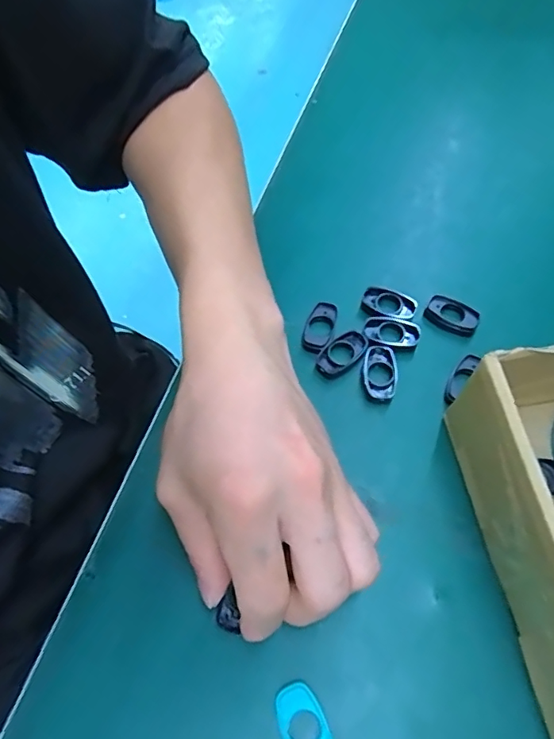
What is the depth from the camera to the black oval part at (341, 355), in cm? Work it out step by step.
Edges: (321, 374), (362, 333)
Physical size parallel to the image plane ≈ 3.3 cm
Apparent size = √((362 − 321)² + (374 − 333)²) = 58 px
Focal length ≈ 510 px
Depth = focal length × physical size / apparent size = 510 × 3.3 / 58 = 29.0 cm
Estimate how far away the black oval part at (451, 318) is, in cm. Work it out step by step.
Edges: (427, 303), (477, 328)
Physical size parallel to the image plane ≈ 3.3 cm
Apparent size = √((477 − 427)² + (328 − 303)²) = 56 px
Depth = focal length × physical size / apparent size = 510 × 3.3 / 56 = 30.1 cm
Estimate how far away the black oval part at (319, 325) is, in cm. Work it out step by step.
Edges: (326, 302), (312, 353)
Physical size parallel to the image plane ≈ 3.1 cm
Apparent size = √((326 − 312)² + (353 − 302)²) = 53 px
Depth = focal length × physical size / apparent size = 510 × 3.1 / 53 = 29.8 cm
